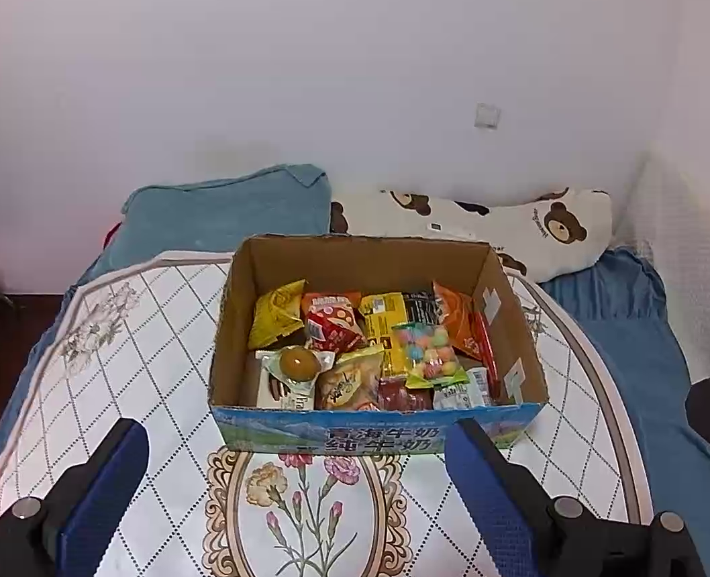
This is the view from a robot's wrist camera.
> Am I right that pixel (49, 88) is closer to the camera than pixel (235, 325), or not? Reply YES or NO.
NO
> depth of pixel (340, 196)
Reply in plain English.
The depth is 1.306 m.
> pixel (566, 563) vs pixel (498, 347), which is further away
Reply in plain English.
The farther one is pixel (498, 347).
> From this vantage point, how far off is pixel (64, 141)? Reply in plain English.
1.126 m from the camera.
> Give the depth of pixel (356, 371) relative to the camera. Reply in plain English.
It's about 0.443 m away.
> Please estimate how far pixel (340, 196) lies from pixel (498, 347). Reply in plain English.
I get 0.917 m.
